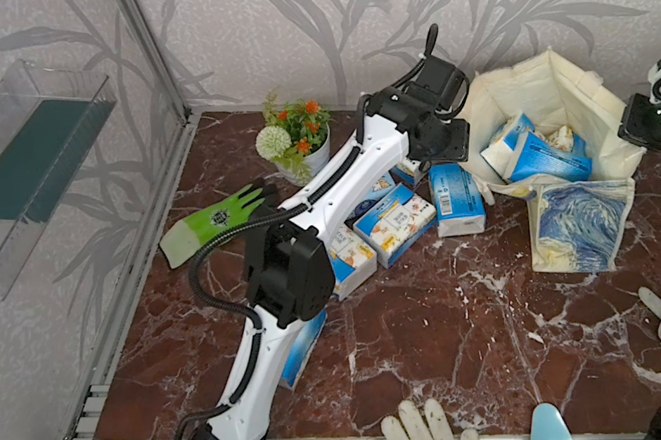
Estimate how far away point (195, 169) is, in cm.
113.1
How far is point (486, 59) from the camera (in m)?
1.180
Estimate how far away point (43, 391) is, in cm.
81.7
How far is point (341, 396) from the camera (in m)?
0.825
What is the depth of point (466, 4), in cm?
106.9
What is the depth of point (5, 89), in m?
0.732
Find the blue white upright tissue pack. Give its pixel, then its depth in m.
(457, 197), 0.974 m
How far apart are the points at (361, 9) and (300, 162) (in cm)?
34.5
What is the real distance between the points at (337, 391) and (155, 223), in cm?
52.1
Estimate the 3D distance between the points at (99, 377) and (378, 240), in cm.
51.8
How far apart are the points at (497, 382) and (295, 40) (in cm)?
78.7
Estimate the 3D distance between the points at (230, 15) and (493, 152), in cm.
60.7
